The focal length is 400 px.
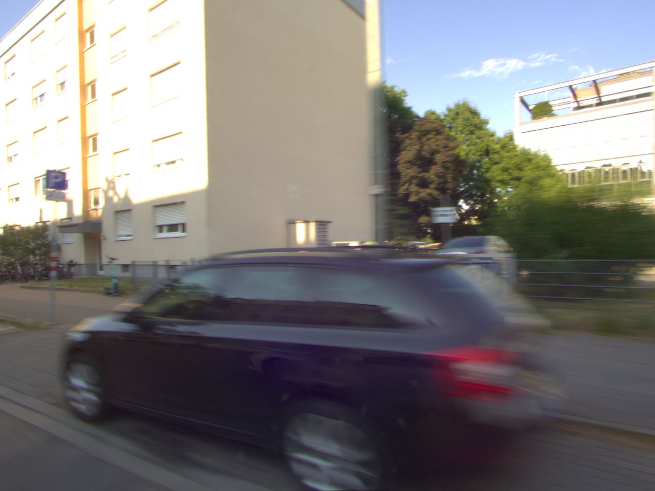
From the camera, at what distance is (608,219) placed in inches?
299

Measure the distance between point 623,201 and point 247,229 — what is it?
43.8ft

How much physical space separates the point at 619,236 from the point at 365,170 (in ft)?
59.7

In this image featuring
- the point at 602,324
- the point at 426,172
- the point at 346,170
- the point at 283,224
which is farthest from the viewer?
the point at 426,172

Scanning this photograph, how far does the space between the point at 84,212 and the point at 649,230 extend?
2447 centimetres

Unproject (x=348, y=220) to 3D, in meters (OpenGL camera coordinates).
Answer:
(1.22, 1.39, -23.17)

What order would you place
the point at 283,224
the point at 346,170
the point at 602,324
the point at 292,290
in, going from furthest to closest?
the point at 346,170 → the point at 283,224 → the point at 602,324 → the point at 292,290

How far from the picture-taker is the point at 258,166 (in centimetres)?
1777

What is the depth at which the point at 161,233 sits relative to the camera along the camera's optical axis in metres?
18.1

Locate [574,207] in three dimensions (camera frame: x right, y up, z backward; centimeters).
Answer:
(491, 73, -779)

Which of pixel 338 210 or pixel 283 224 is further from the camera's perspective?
pixel 338 210

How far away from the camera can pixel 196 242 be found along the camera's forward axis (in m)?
16.2

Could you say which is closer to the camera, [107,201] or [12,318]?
[12,318]

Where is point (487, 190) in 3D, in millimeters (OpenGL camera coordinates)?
(13972, 4625, -34641)

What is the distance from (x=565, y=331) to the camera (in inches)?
251

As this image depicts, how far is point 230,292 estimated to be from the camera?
3011 mm

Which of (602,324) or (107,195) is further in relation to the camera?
(107,195)

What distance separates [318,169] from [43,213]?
59.3 ft

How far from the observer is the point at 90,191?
2260cm

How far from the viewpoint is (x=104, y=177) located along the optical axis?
20.9m

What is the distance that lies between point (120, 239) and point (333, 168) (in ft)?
37.1

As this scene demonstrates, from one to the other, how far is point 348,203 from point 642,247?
655 inches

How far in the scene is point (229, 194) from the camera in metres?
16.5
